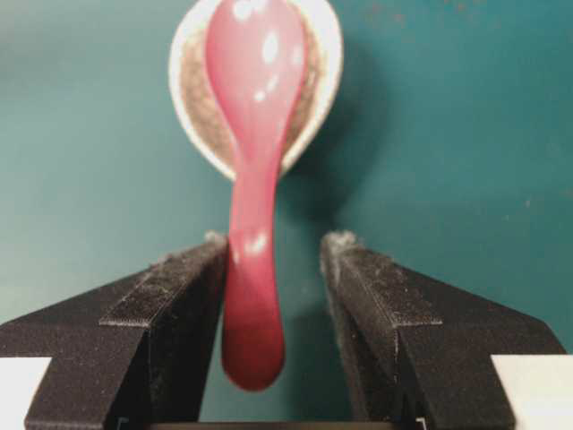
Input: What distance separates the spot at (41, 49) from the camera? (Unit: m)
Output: Approximately 0.277 m.
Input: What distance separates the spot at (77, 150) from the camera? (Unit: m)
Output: Approximately 0.243 m.
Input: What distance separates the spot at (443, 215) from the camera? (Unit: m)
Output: Approximately 0.199 m.
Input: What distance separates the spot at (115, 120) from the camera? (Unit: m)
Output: Approximately 0.247 m.
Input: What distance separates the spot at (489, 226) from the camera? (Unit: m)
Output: Approximately 0.194 m.
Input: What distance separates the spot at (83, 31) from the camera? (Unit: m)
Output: Approximately 0.277 m.
